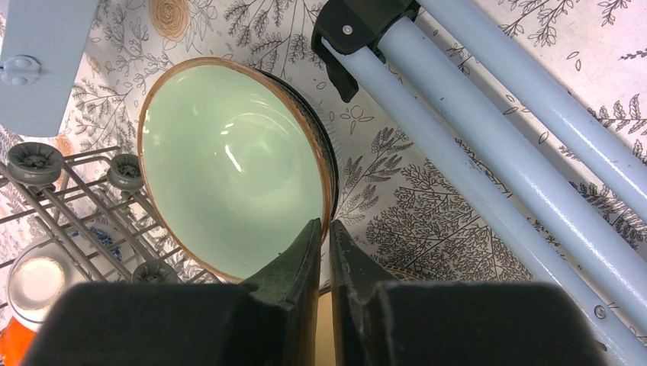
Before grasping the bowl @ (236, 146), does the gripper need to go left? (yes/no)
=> yes
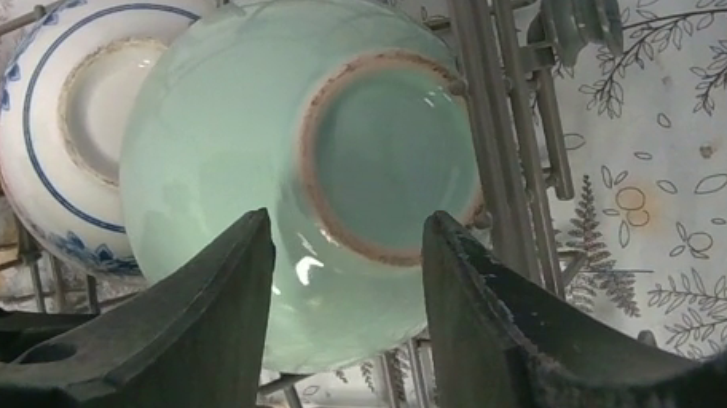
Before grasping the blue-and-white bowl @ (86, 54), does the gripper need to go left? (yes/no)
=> yes
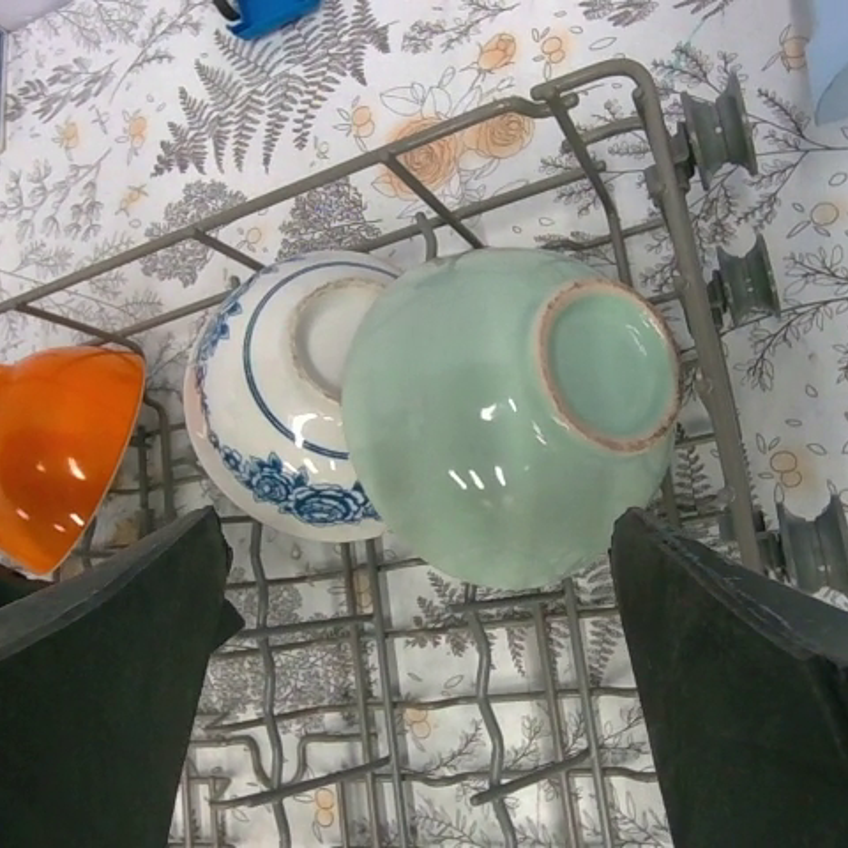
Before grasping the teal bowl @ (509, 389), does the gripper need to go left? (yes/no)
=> no
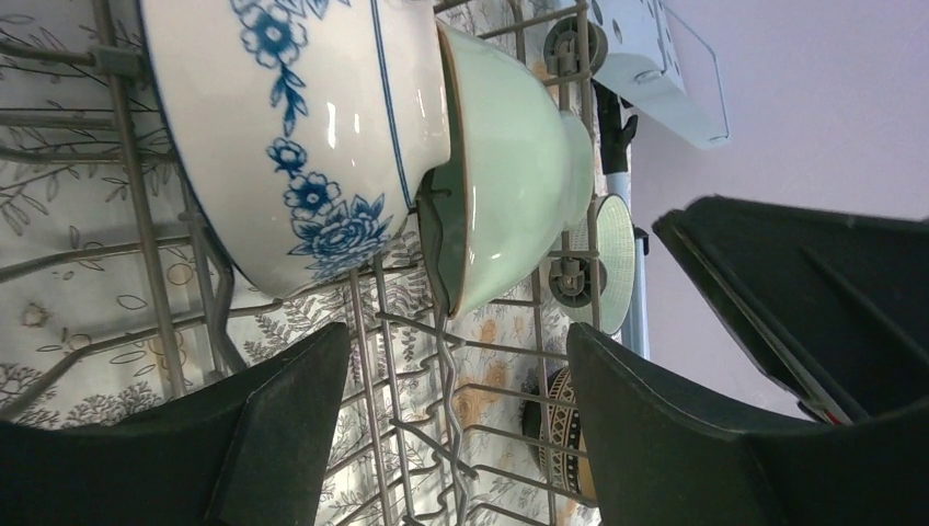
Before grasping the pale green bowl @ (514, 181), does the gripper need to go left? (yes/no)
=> no
